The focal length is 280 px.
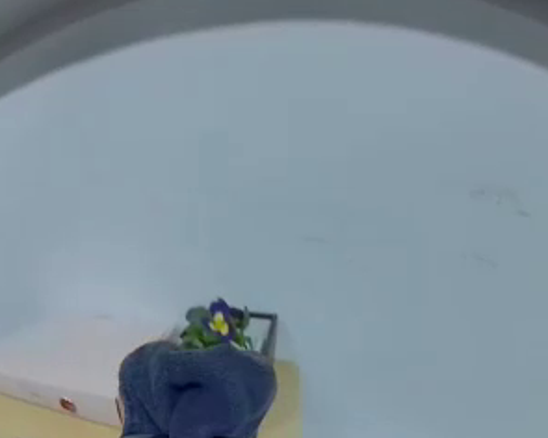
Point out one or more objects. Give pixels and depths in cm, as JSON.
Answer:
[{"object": "box", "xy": [58, 362], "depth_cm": 30.7}, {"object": "cloth", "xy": [197, 390], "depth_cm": 8.3}]

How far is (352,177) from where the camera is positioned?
46.2 centimetres

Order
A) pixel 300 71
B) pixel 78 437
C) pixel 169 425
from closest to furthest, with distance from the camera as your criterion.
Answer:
pixel 169 425, pixel 78 437, pixel 300 71

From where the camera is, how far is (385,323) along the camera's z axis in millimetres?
475

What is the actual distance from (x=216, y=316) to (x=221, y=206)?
20.5cm

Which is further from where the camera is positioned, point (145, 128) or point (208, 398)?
point (145, 128)

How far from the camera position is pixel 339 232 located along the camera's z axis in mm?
470

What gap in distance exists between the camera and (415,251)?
1.525 ft

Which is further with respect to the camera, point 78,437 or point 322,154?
point 322,154

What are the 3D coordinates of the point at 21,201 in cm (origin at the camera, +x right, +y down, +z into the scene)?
(-55.5, -8.0, 48.9)

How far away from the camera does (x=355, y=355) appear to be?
0.480 meters

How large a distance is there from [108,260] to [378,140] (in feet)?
1.715

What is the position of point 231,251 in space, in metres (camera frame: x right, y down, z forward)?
(-0.072, 0.054, 0.480)

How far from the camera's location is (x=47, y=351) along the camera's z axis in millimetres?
329

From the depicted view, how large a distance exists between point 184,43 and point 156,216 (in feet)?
0.993

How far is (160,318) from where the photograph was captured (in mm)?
494

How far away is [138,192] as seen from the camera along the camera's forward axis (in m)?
0.479

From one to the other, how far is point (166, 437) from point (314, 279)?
0.417m
